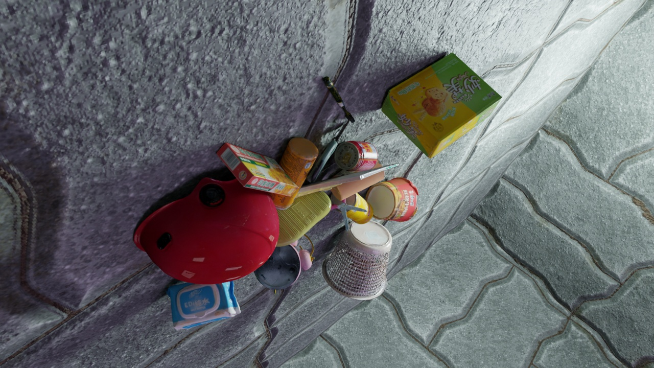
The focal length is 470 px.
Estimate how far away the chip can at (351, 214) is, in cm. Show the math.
Edge pixels: (333, 195), (366, 222)
True span across the line of sight ≈ 11.8 cm
Span in the image = √((366 − 333)² + (222 − 195)²) = 43 px
Depth = focal length × true span ÷ span in the image = 470 × 11.8 ÷ 43 = 129.0 cm
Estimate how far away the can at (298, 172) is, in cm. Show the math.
Edge pixels: (309, 140), (276, 207)
True span across the line of sight ≈ 14.2 cm
Span in the image = √((309 − 276)² + (207 − 140)²) = 75 px
Depth = focal length × true span ÷ span in the image = 470 × 14.2 ÷ 75 = 89.0 cm
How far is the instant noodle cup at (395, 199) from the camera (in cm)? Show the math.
Edge pixels: (365, 197), (417, 197)
True span across the line of sight ≈ 15.6 cm
Span in the image = 417 − 365 = 52 px
Depth = focal length × true span ÷ span in the image = 470 × 15.6 ÷ 52 = 141.0 cm
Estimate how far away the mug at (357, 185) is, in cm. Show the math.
Edge pixels: (333, 196), (384, 176)
True span across the line of sight ≈ 13.2 cm
Span in the image = √((384 − 333)² + (196 − 176)²) = 55 px
Depth = focal length × true span ÷ span in the image = 470 × 13.2 ÷ 55 = 112.8 cm
